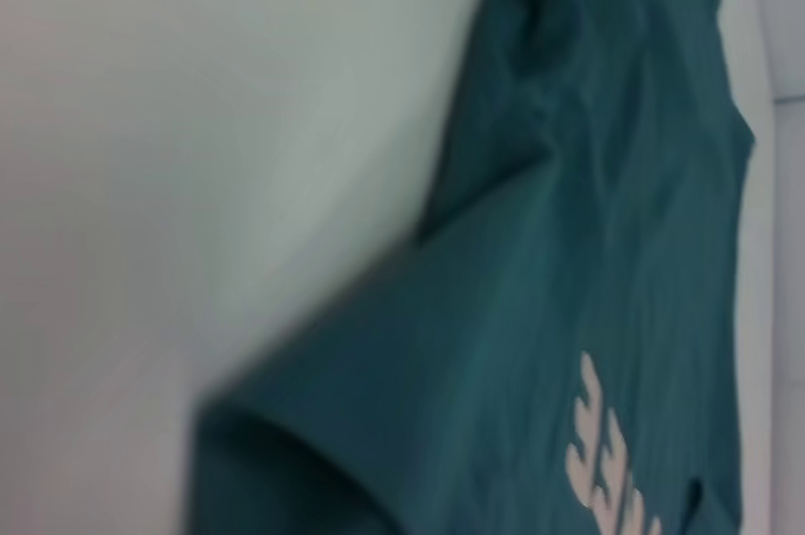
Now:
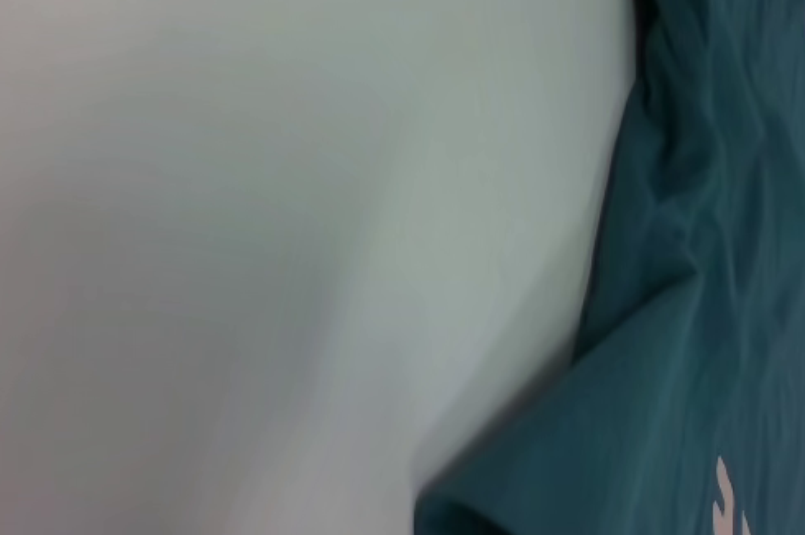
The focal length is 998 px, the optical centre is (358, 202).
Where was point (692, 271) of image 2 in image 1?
[548, 152]
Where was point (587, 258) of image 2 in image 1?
[435, 141]
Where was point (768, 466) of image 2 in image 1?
[639, 361]
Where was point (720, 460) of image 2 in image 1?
[585, 355]
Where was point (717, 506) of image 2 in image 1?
[580, 402]
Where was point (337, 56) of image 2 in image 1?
out of view
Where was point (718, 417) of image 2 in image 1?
[582, 311]
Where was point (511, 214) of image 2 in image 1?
[337, 84]
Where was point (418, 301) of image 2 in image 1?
[203, 177]
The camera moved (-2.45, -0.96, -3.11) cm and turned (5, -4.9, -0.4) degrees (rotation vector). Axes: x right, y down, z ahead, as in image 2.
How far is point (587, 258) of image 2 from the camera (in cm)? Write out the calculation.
Same point in image 1: (435, 141)
Lens distortion: small
Without the rotation = (435, 141) rotated by (-5, 4.9, 0.4) degrees = (522, 229)
Disparity in x = 522 - 587 = -65 px
Pixels from centre = 522 - 358 = 164 px
Depth = (focal length * move right - pixels from centre * move ahead) / disparity = (998 * (-2.45) - 164 * (-3.11)) / (-65) = (-2445.1 - (-510.04)) / (-65) = -1935.06 / (-65) = 29.8 cm
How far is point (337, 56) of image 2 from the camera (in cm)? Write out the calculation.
Same point in image 1: out of view, so can't triangulate
Depth by eye ≈ 18.9 cm
